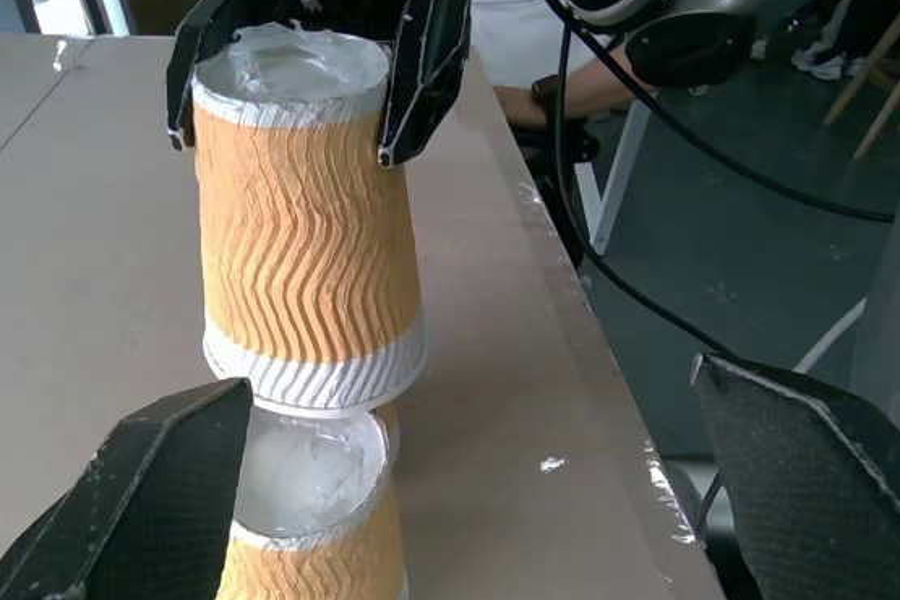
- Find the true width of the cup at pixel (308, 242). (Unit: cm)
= 5.5
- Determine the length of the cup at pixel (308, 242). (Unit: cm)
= 10.5
